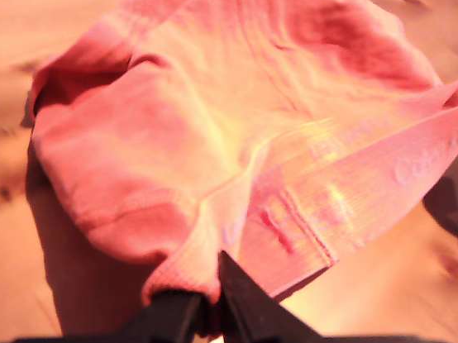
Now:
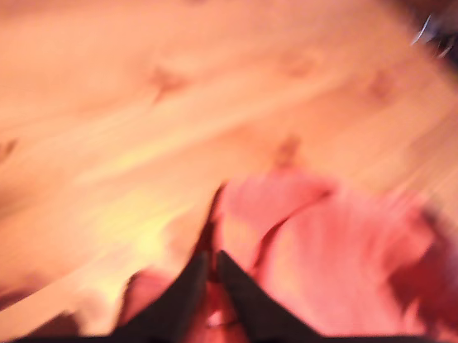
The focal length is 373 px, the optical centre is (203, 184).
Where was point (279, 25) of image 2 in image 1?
out of view
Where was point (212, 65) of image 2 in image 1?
hidden
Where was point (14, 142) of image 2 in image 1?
hidden
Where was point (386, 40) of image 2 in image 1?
out of view
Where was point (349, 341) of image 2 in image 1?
on the gripper
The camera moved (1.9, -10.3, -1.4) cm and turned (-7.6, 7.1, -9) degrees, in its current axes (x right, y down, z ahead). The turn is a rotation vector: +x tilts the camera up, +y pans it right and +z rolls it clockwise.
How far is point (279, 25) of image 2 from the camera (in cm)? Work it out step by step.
Same point in image 1: out of view, so can't triangulate
Depth ~ 41.4 cm
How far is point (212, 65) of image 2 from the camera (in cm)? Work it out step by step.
Same point in image 1: hidden, so can't triangulate
Depth ~ 34.6 cm
